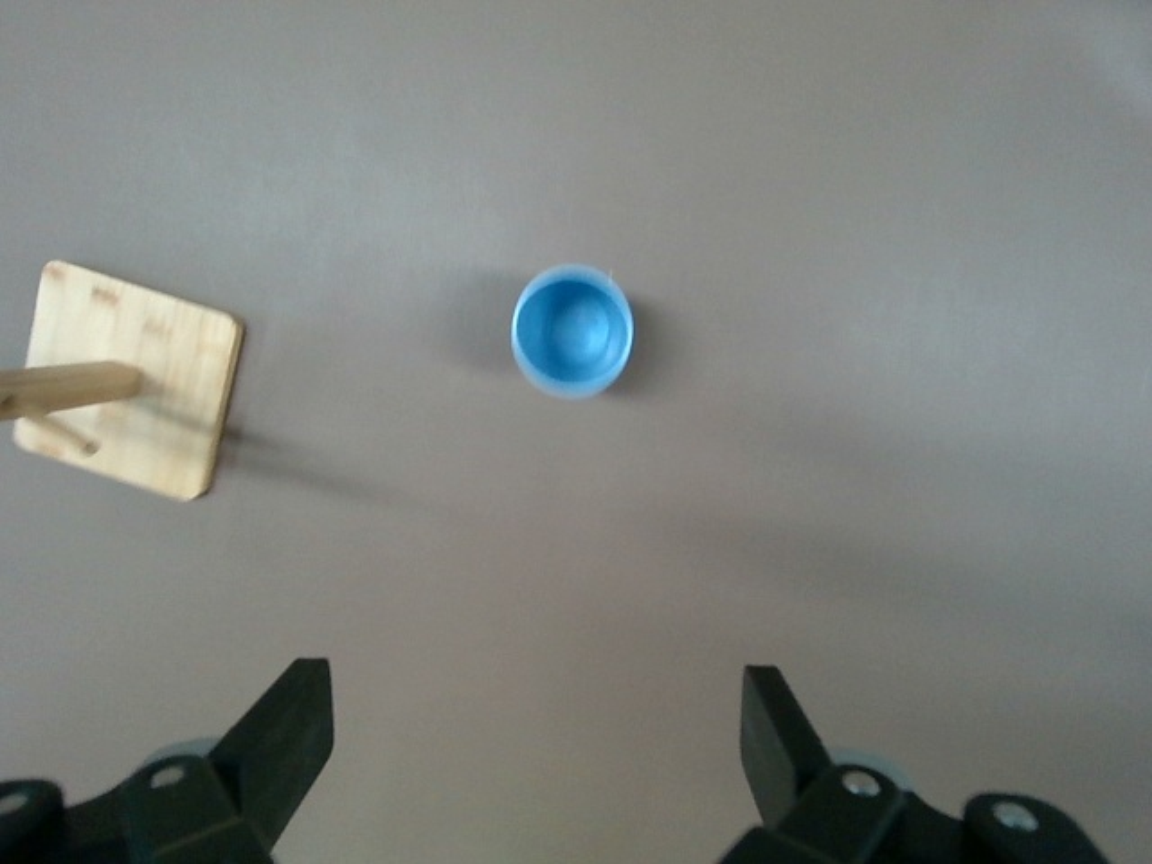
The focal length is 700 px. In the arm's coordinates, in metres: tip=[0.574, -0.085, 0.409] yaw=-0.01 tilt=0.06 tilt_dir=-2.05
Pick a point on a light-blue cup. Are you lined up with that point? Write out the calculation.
Light-blue cup: pixel (573, 315)
Where the gripper would land: (583, 444)
Gap right in the image: about -0.005 m
Gap up in the image: about 0.103 m
Image right, in the arm's axes = (cos(yaw), sin(yaw)) = (cos(-0.01), sin(-0.01)) = (1.000, -0.010)
Image up, in the arm's axes = (-sin(yaw), cos(yaw)) = (0.010, 1.000)
Move = gap right * image right + gap up * image up = -0.005 * (1.000, -0.010) + 0.103 * (0.010, 1.000) = (-0.004, 0.103) m
New position = tip + move = (0.574, -0.085) + (-0.004, 0.103) = (0.570, 0.018) m
Distance to move = sqrt((-0.004)^2 + 0.103^2) = 0.103 m
Lined up (within 0.02 m)? 0.103 >= 0.02, so no
